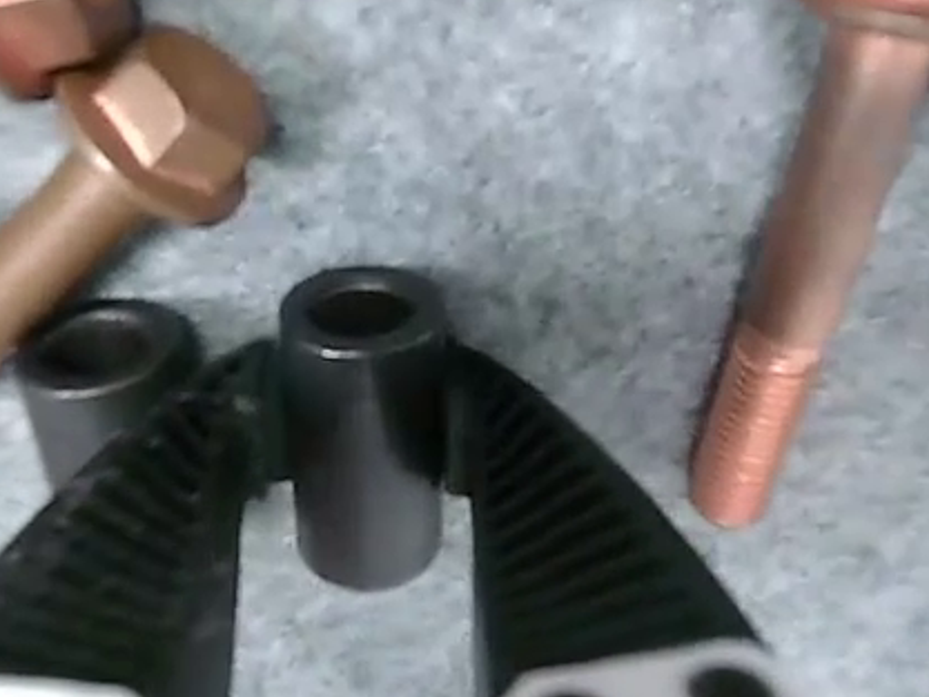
<question>How far back from the lens is the loose bolt? Reply in plain English.</question>
<answer>9.6 centimeters or so.</answer>
<question>The length of the black sleeve is what? Reply in plain English.</question>
<answer>Best guess, 3.7 centimeters.</answer>
<question>Can you tell how far the black sleeve is from the camera? Reply in plain English.</question>
<answer>I'd estimate 10.6 centimeters.</answer>
<question>How wide does the hand have to open to take the black sleeve? Reply in plain English.</question>
<answer>1.8 centimeters, roughly.</answer>
